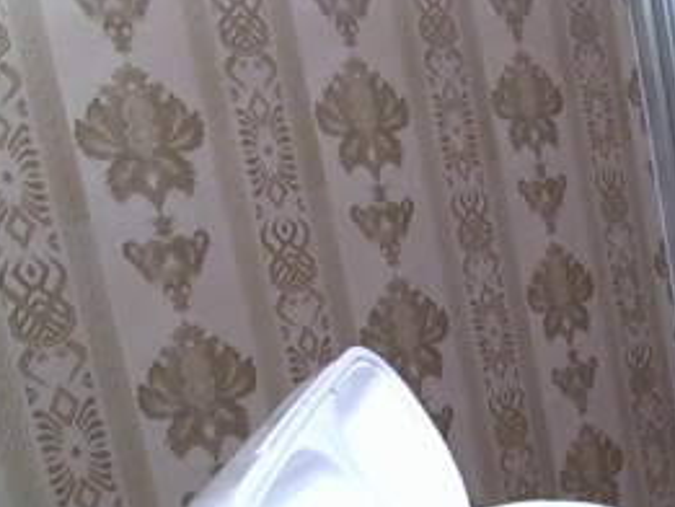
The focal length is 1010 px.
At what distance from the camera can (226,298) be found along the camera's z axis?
0.575 meters

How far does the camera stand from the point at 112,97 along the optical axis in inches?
21.80

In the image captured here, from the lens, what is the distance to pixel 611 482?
724mm

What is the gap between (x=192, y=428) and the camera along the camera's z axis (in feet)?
1.826

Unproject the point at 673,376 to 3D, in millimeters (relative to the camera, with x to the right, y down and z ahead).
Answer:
(268, 97, 774)

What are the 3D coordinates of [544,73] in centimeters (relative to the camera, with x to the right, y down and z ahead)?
(14.8, -12.8, 72.3)

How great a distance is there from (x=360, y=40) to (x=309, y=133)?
0.072 m

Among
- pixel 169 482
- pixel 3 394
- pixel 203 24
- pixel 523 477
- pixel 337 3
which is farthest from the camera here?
pixel 523 477

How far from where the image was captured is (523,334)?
690mm

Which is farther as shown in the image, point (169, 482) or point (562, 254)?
point (562, 254)

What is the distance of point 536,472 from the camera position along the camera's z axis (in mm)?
684

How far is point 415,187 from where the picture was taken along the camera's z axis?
0.651 m

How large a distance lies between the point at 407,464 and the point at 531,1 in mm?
668

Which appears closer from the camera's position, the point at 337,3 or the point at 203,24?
the point at 203,24

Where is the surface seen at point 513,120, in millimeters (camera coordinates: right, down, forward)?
(122, -92, 703)

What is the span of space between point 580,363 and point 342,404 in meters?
0.652

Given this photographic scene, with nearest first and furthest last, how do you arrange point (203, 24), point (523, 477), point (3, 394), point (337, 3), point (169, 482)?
point (3, 394)
point (169, 482)
point (203, 24)
point (337, 3)
point (523, 477)

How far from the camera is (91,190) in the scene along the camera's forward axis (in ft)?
1.780

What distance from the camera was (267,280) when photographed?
0.589 m

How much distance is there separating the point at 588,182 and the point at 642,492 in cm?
24.2

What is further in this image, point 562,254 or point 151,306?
point 562,254

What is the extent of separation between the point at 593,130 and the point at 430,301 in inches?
8.02

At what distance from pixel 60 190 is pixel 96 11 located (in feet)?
0.308
